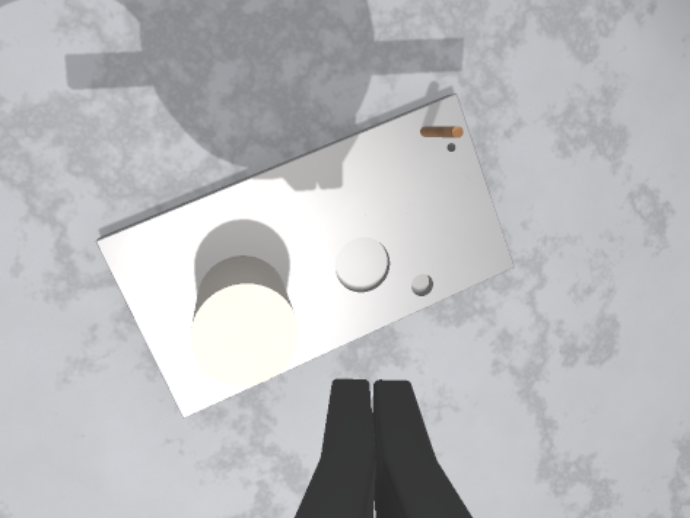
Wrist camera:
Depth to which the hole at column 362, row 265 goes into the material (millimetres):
5
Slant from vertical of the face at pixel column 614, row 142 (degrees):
90
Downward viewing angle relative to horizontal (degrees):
72
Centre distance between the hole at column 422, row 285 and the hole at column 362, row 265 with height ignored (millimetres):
36
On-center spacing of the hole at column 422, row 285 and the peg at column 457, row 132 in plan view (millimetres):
84
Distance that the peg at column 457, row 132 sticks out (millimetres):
43
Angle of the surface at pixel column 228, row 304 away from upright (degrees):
90
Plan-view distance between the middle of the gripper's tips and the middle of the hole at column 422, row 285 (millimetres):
69
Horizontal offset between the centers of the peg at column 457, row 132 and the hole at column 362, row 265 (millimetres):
78
